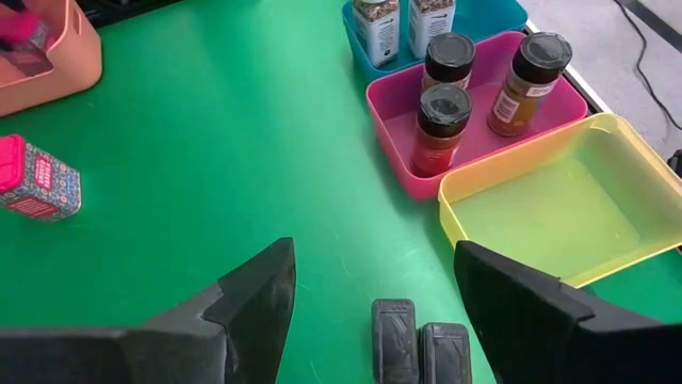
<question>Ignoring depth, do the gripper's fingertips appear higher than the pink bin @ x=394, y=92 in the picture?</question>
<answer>No.</answer>
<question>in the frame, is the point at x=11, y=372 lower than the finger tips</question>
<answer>Yes.</answer>
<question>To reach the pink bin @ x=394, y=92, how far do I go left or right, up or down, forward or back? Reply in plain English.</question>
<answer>1.7 in right, 1.1 in up and 11.8 in forward in the hand's frame.</answer>
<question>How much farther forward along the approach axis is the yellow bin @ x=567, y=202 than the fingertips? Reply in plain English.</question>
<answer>The yellow bin @ x=567, y=202: 9.2 in.</answer>
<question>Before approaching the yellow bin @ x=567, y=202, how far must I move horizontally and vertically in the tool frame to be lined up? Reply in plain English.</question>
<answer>The sideways and vertical offset from the gripper's axis to the yellow bin @ x=567, y=202 is 8.5 in right and 3.0 in down.</answer>
